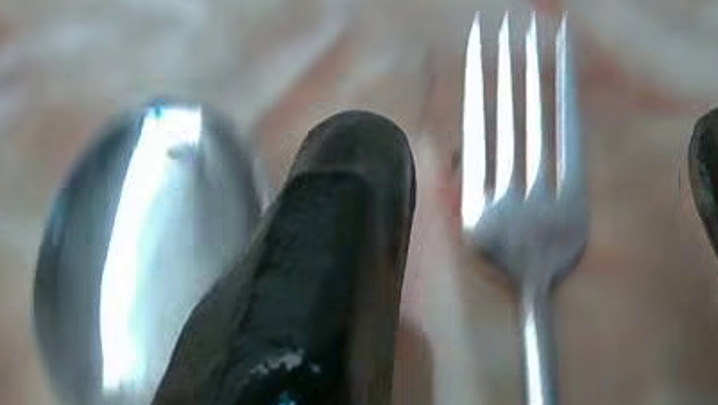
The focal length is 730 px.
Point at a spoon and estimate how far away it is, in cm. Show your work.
Position in the image: (158, 205)
Endpoints: (56, 393), (212, 111)
Size in the image = sqrt((212 - 56)^2 + (393 - 111)^2) = 322 px
Physical size: about 5.0 cm
Depth = focal length * physical size / size in the image = 730 * 5.0 / 322 = 11.3 cm
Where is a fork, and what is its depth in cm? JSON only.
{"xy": [529, 223], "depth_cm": 13.3}
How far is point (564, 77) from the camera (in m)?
0.162
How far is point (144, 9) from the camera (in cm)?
18.0
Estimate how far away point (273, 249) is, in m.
0.065
